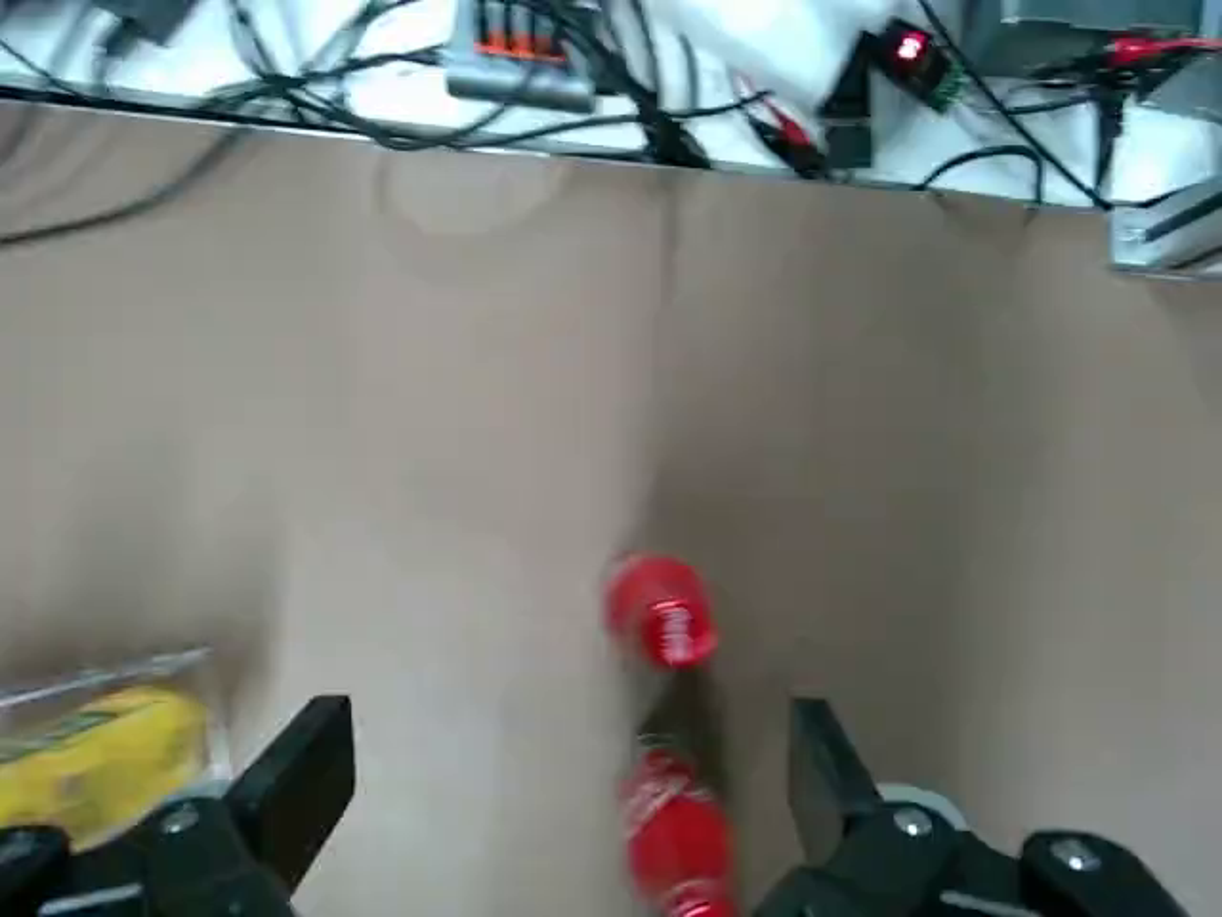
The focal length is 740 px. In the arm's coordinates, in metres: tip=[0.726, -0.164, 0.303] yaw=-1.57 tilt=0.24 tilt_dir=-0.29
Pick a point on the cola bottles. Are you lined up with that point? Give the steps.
Cola bottles: pixel (657, 614)
Spot straight below the gripper: (575, 601)
Error right in the picture ≈ 0.031 m
Error up in the picture ≈ 0.009 m
Picture right, in the arm's axes = (cos(yaw), sin(yaw)) = (cos(-1.57), sin(-1.57)) = (0.001, -1.000)
Picture up, in the arm's axes = (-sin(yaw), cos(yaw)) = (1.000, 0.001)
Move = error right × picture right + error up × picture up = 0.031 × (0.001, -1.000) + 0.009 × (1.000, 0.001) = (0.009, -0.031) m
Goal = tip + move = (0.726, -0.164) + (0.009, -0.031) = (0.735, -0.195) m
Distance to move = √(0.009² + (-0.031)²) = 0.032 m
Lined up (within 0.02 m)? 0.032 ≥ 0.02, so no
